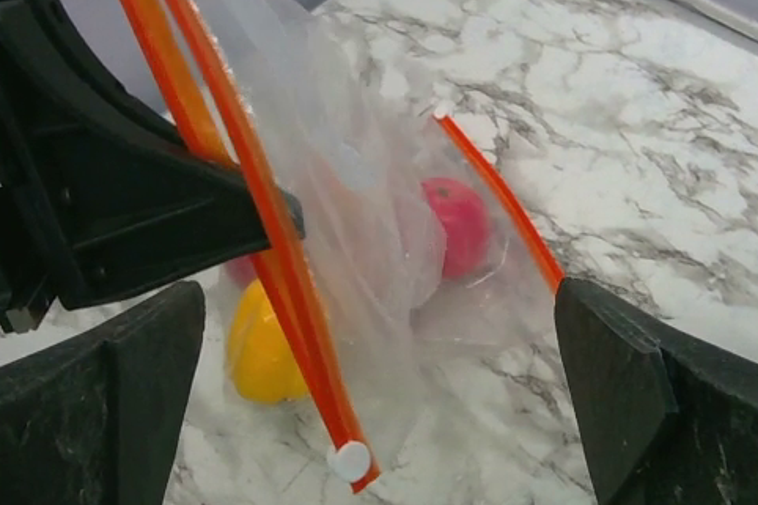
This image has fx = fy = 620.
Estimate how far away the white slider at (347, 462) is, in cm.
22.3
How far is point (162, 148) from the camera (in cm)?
20.7
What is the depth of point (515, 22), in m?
0.67
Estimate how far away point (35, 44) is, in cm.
18.3
